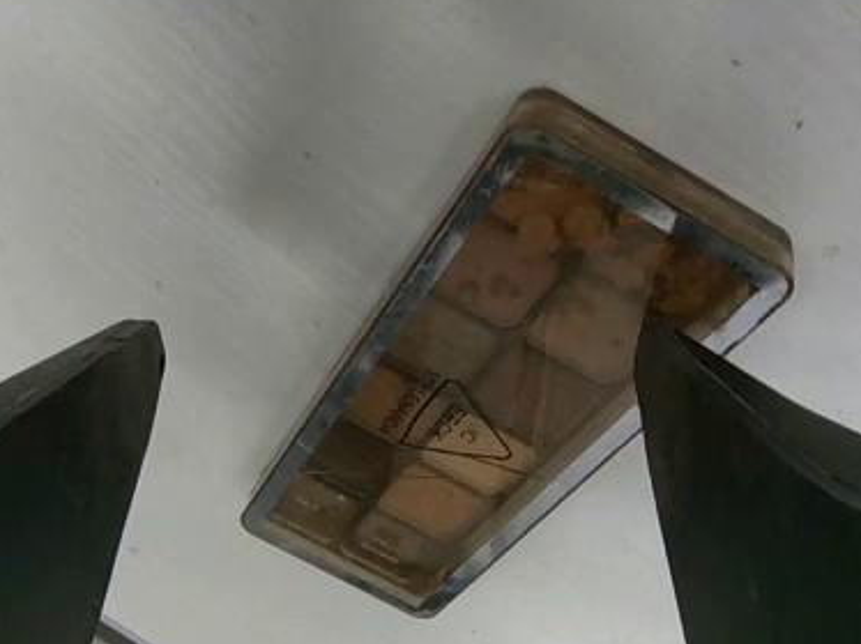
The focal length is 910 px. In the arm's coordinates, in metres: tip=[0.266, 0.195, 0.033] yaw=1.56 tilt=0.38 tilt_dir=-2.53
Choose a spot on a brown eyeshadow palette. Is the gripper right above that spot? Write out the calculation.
Brown eyeshadow palette: at (477, 399)
Going straight down, the gripper lands at: (422, 281)
Offset right in the image: about 0.010 m
Offset up in the image: about -0.027 m
Image right, in the arm's axes = (cos(yaw), sin(yaw)) = (cos(1.56), sin(1.56)) = (0.011, 1.000)
Image up, in the arm's axes = (-sin(yaw), cos(yaw)) = (-1.000, 0.011)
Move = offset right * image right + offset up * image up = 0.010 * (0.011, 1.000) + (-0.027) * (-1.000, 0.011) = (0.027, 0.010) m
Target = tip + move = (0.266, 0.195) + (0.027, 0.010) = (0.293, 0.205) m
Length of the move = sqrt(0.027^2 + 0.010^2) = 0.029 m
Lined up (within 0.02 m)? 0.029 >= 0.02, so no
